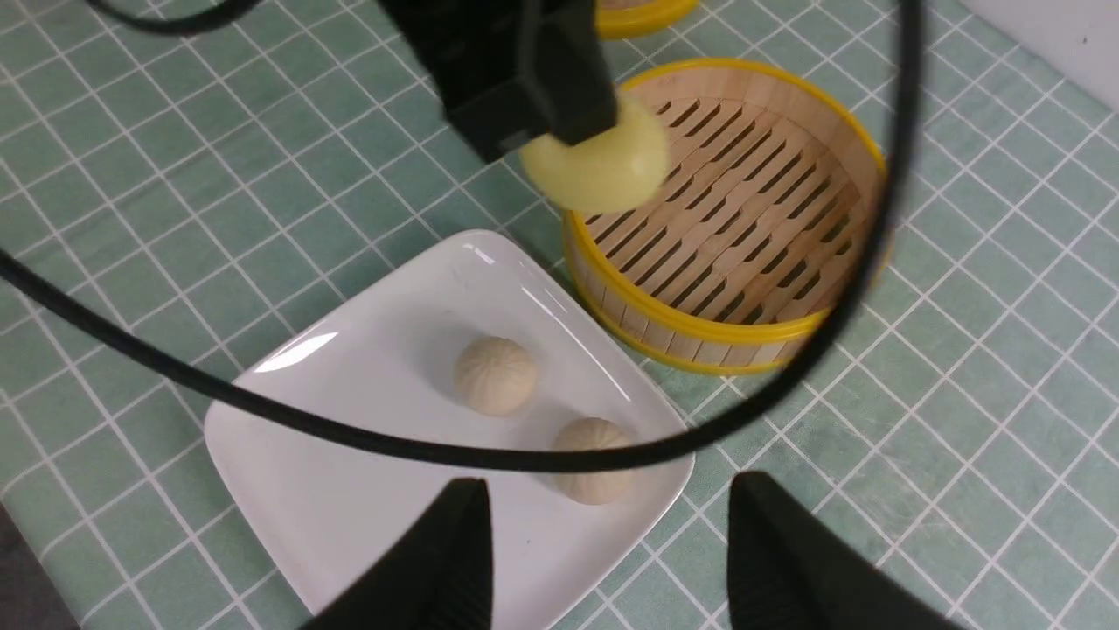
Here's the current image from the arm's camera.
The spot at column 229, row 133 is 0.0 cm above the table.
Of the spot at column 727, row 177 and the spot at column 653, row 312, the spot at column 727, row 177 is lower.
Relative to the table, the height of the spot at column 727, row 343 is 5.4 cm.
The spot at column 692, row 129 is 2.7 cm above the table.
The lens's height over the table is 49.9 cm.
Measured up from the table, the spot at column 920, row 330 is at 0.0 cm.
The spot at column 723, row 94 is 3.9 cm above the table.
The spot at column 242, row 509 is 2.0 cm above the table.
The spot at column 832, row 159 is 3.3 cm above the table.
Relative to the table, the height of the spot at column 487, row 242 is 2.1 cm.
